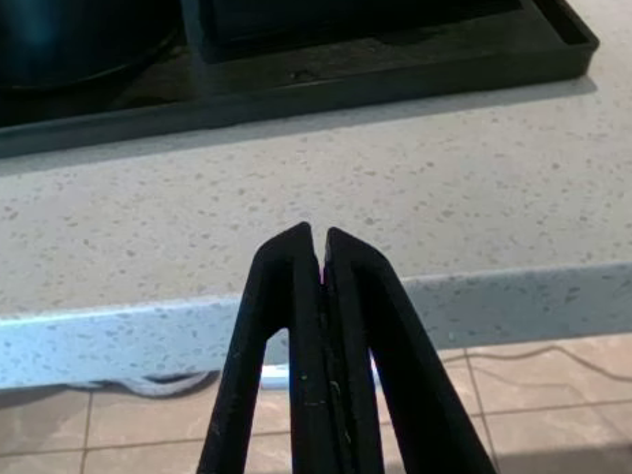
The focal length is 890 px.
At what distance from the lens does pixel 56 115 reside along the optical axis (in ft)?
1.46

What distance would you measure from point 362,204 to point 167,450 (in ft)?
3.56

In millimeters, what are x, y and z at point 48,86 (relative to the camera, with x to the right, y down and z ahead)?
(-137, -78, 457)

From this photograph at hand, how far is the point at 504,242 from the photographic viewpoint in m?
0.36

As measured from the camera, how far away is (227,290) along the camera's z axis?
34.3cm

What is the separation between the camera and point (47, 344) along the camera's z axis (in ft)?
1.14

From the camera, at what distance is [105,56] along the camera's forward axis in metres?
0.46

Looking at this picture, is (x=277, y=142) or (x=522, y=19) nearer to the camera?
(x=277, y=142)

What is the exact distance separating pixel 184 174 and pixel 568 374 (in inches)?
45.62

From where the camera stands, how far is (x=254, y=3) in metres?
0.48

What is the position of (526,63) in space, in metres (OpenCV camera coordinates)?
(0.099, -0.081, 0.436)

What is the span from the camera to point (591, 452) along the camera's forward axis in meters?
1.33

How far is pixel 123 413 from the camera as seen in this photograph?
56.74 inches

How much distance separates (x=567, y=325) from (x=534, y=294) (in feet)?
0.07

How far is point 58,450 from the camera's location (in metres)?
1.39

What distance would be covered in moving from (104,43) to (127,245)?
139 millimetres

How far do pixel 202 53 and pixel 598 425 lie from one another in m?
1.08

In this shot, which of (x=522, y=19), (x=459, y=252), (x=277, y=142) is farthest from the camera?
(x=522, y=19)

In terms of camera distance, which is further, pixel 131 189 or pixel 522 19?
pixel 522 19

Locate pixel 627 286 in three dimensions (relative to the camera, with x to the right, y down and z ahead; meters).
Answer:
(0.119, 0.019, 0.352)

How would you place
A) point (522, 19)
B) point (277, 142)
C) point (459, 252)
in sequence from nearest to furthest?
1. point (459, 252)
2. point (277, 142)
3. point (522, 19)

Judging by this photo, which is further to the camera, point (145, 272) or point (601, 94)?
point (601, 94)

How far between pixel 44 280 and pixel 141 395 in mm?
1138
